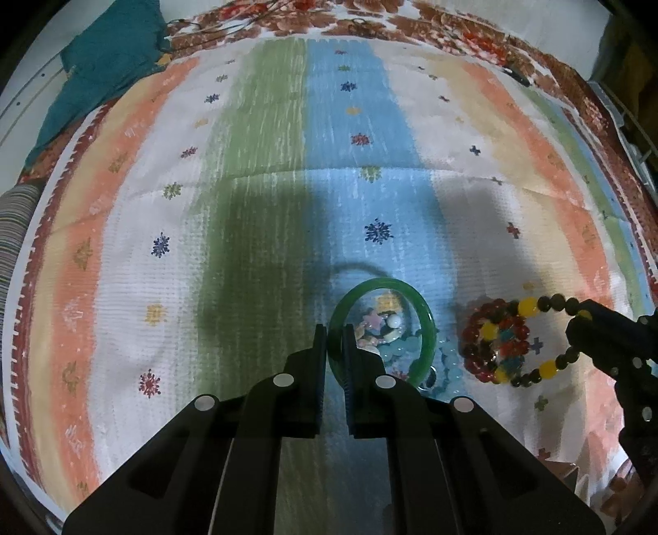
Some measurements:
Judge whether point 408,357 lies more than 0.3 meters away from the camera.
no

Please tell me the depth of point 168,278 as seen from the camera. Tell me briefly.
Estimated at 0.174 meters.

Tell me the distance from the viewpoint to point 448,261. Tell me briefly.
About 0.192 meters from the camera.

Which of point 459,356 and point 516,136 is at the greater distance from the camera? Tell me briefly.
Point 516,136 is the more distant one.

